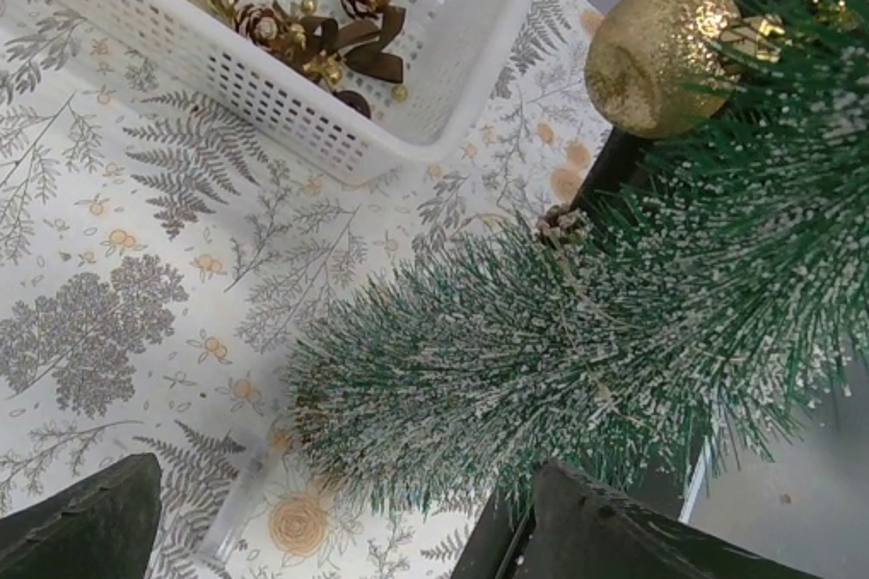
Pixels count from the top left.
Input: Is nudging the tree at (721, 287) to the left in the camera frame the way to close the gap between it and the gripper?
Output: Yes.
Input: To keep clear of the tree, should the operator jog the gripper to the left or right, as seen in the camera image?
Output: Left.
